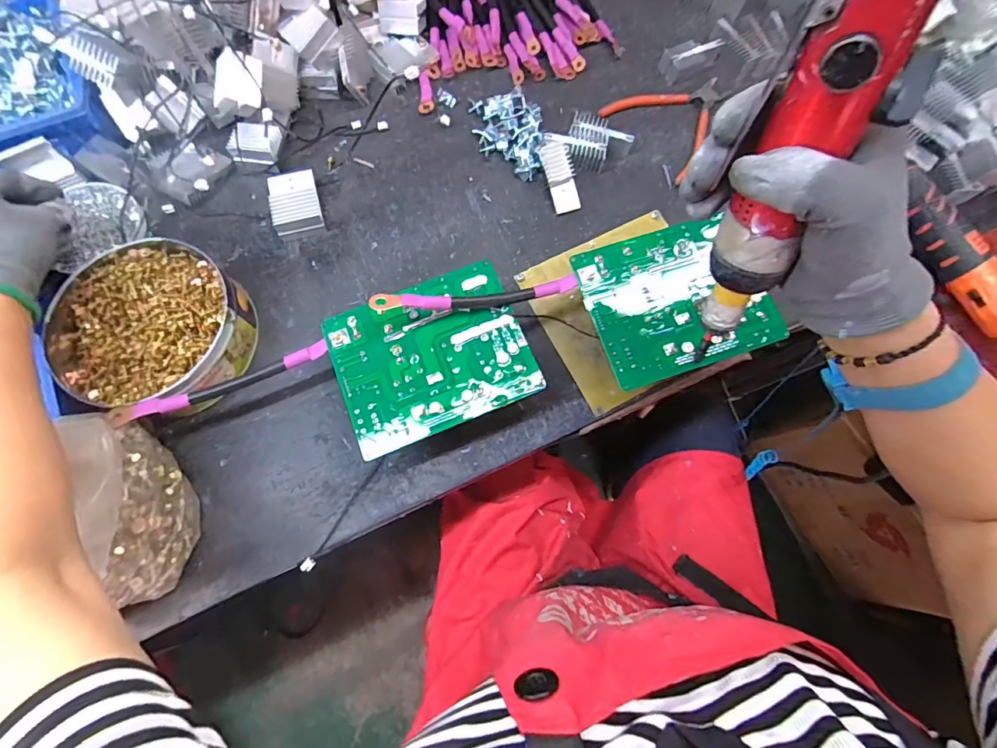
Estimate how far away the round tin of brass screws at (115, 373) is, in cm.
43.7
